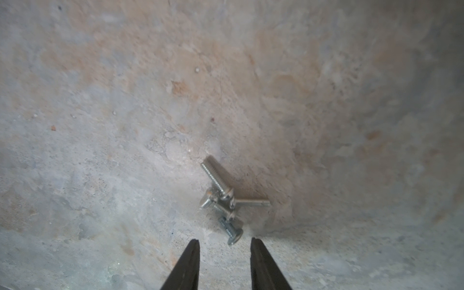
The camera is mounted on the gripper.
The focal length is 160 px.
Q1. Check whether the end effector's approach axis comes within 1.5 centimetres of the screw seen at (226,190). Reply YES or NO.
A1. NO

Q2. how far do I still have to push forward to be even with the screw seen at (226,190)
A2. 0.4 inches

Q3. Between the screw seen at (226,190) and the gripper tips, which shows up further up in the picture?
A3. the screw seen at (226,190)

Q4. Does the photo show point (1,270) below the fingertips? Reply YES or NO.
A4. YES

